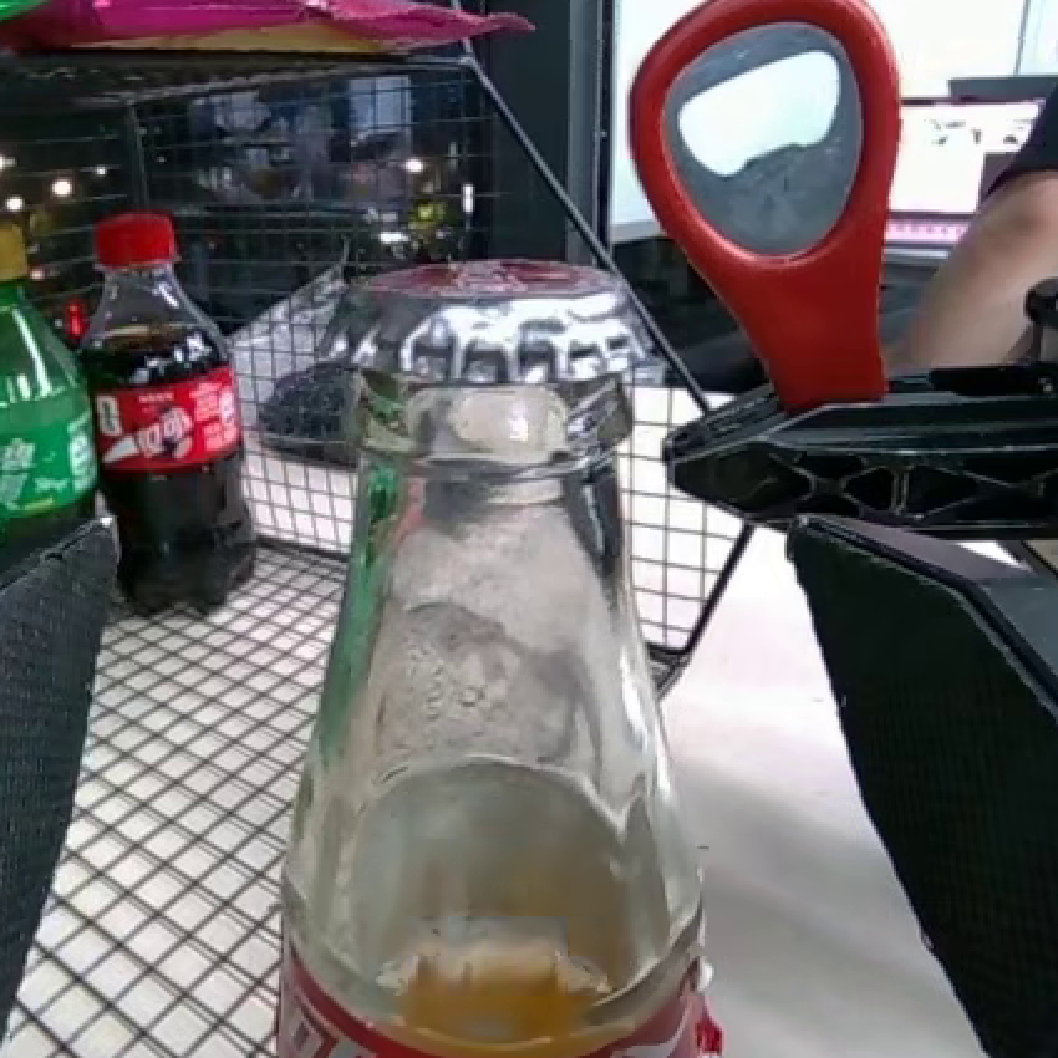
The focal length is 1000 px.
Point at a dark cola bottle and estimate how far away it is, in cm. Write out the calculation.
Position in the image: (155, 359)
Endpoints: (135, 215), (193, 606)
Apparent span = sqrt((193 - 135)^2 + (606 - 215)^2) = 395 px
True span ≈ 15.5 cm
Depth = focal length * true span / apparent span = 1000 * 15.5 / 395 = 39.2 cm
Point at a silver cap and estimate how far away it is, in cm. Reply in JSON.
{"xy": [459, 322], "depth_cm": 9.5}
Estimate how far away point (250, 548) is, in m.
0.425
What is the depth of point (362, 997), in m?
0.107
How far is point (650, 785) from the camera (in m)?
0.105
